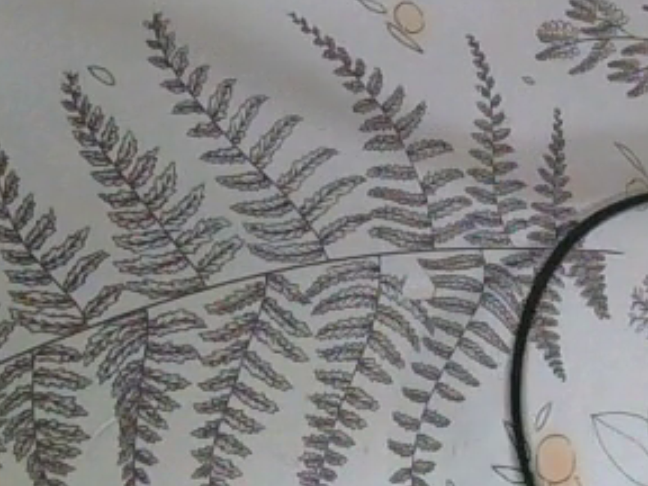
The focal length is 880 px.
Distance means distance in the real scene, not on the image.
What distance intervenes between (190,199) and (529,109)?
8.4 centimetres

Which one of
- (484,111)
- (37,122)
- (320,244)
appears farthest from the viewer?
(484,111)

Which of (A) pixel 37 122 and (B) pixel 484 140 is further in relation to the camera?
(B) pixel 484 140

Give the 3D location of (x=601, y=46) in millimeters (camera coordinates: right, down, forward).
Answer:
(69, -49, 210)

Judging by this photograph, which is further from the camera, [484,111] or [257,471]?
[484,111]

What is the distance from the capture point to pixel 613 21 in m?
0.213

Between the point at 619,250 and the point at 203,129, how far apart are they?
0.340ft

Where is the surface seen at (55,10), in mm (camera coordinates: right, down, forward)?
(-48, -41, 154)

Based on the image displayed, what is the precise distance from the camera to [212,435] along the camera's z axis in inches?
6.28

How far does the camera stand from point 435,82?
0.615 feet

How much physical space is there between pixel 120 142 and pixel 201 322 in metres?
0.035

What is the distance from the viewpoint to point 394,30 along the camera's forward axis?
185 mm

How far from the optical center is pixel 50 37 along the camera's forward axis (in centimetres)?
15.4

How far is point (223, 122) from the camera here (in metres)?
0.166

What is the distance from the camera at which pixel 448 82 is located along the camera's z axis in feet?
0.620

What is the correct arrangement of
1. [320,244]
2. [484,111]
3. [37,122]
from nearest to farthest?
[37,122]
[320,244]
[484,111]

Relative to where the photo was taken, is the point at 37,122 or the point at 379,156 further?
the point at 379,156

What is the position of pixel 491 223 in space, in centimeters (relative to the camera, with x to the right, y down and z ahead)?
(3.6, -0.4, 19.0)

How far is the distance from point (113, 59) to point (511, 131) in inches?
3.51

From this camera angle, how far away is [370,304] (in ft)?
0.575

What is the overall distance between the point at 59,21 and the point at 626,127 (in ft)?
0.441

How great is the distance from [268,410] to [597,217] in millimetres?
91

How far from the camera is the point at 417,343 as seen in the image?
17.9cm
